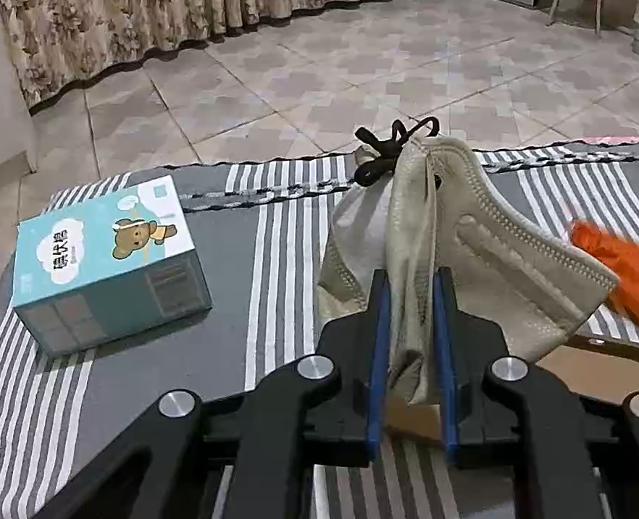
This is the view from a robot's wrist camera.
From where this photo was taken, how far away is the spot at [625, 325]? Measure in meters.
0.197 meters
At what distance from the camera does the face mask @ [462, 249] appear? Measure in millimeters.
129 millimeters
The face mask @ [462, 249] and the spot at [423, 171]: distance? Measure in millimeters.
27 millimeters
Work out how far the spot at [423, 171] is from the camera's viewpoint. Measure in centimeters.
13.0 centimeters
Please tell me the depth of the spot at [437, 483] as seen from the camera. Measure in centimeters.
16.6 centimeters
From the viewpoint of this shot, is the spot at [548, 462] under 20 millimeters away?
No
